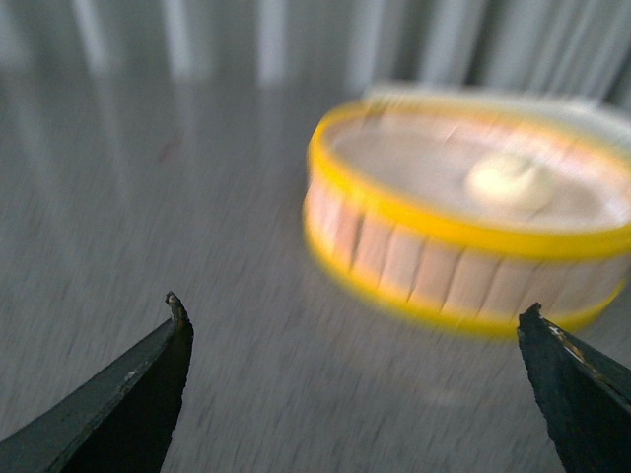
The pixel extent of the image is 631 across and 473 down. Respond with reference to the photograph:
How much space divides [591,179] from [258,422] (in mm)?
289

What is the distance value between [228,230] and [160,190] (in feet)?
0.280

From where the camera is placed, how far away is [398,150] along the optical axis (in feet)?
1.130

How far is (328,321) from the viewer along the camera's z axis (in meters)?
0.211

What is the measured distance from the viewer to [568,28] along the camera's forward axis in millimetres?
627

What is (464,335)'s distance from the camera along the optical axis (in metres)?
0.208

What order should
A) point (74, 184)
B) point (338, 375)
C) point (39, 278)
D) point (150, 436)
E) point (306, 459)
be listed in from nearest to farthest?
1. point (150, 436)
2. point (306, 459)
3. point (338, 375)
4. point (39, 278)
5. point (74, 184)

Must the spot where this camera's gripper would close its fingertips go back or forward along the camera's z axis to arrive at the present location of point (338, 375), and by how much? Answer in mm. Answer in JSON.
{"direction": "forward", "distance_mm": 80}

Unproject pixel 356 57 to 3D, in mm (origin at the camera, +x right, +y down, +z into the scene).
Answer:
(72, -315, 667)

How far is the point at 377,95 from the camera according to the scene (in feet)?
2.080

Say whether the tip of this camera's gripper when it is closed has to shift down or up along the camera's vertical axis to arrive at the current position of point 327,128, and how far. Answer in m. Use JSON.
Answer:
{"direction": "up", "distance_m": 0.105}

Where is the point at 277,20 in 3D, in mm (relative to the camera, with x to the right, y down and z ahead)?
(-59, -358, 629)

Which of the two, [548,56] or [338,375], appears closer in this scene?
[338,375]

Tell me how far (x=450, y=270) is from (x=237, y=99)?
47.7 cm

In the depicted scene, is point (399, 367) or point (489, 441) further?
point (399, 367)

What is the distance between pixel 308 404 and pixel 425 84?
66.3 cm

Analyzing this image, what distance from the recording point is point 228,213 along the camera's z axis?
0.974 feet

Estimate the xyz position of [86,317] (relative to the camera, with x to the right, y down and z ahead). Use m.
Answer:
(-0.118, 0.039, 0.203)

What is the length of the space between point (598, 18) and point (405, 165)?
1.841ft

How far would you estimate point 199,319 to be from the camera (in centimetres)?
20.6

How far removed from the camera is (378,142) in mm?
344

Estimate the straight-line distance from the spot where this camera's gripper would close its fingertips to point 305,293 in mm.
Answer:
127

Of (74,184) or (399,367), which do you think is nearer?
(399,367)

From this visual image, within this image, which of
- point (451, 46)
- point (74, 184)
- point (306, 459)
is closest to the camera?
point (306, 459)

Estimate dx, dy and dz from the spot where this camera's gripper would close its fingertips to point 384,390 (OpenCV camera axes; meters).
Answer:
(0.023, 0.046, 0.075)

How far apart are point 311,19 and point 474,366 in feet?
2.030

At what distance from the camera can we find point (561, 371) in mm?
84
